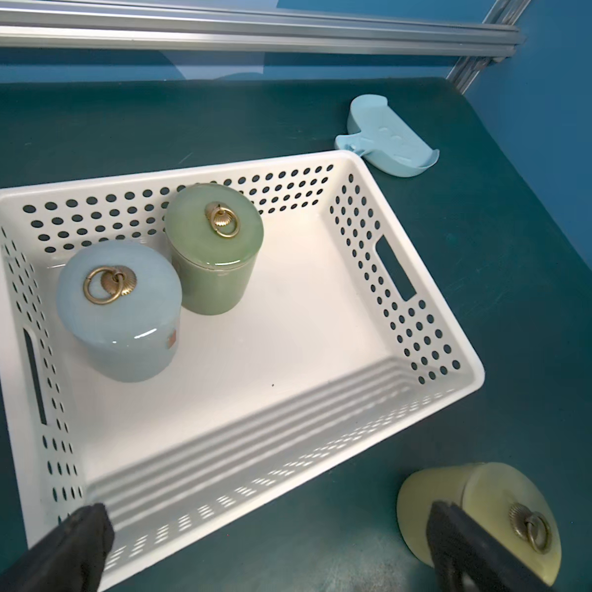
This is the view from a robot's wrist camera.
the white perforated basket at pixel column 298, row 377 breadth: 33.3 cm.
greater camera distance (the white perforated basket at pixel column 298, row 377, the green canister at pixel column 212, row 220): The white perforated basket.
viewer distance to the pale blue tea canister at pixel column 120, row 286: 21.2 cm.
